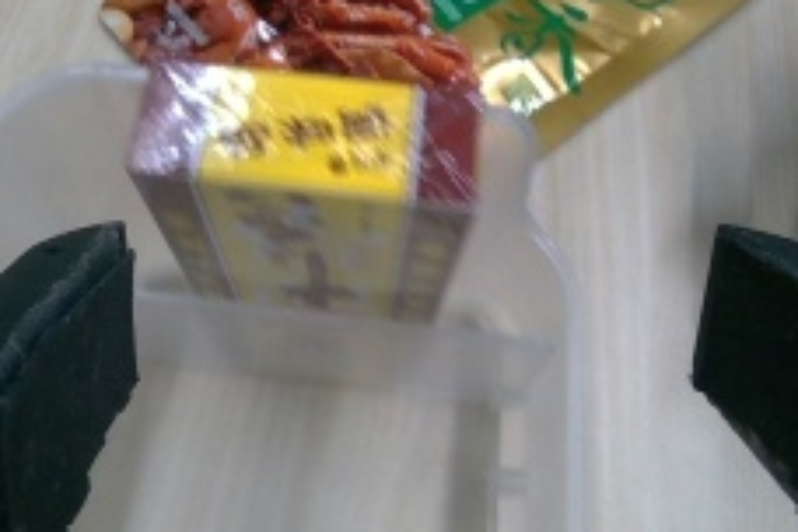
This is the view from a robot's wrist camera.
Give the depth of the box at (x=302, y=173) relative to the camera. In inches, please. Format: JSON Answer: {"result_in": 5.0}
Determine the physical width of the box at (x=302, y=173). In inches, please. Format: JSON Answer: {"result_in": 2.3}
